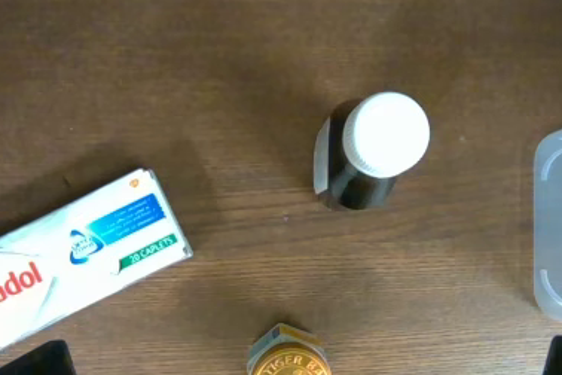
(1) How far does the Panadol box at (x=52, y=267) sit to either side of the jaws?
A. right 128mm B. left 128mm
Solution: B
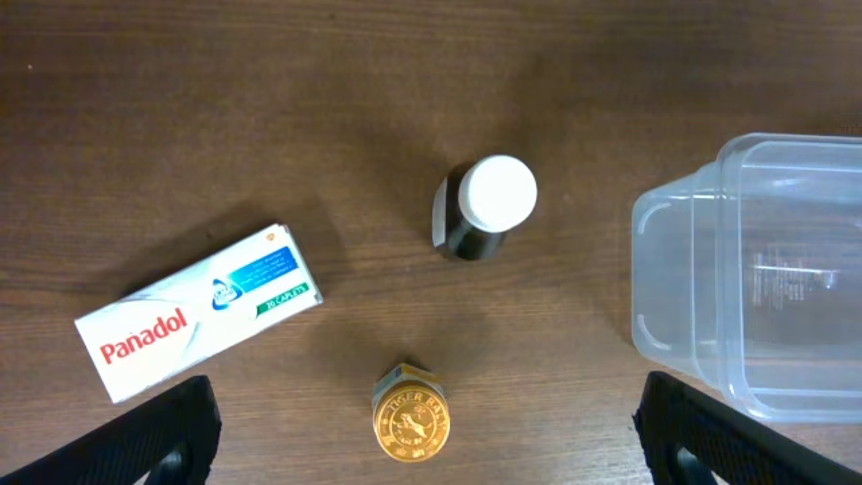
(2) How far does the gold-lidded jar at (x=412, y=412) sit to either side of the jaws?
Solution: left 9mm
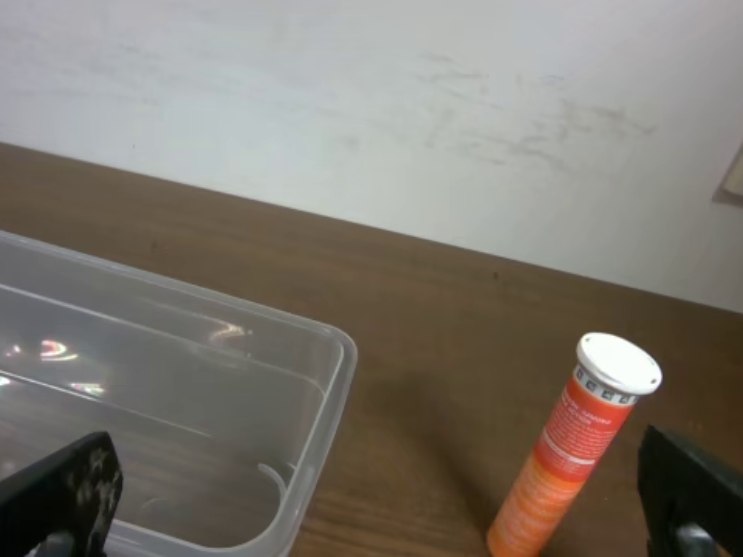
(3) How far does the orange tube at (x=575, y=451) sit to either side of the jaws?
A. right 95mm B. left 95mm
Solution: A
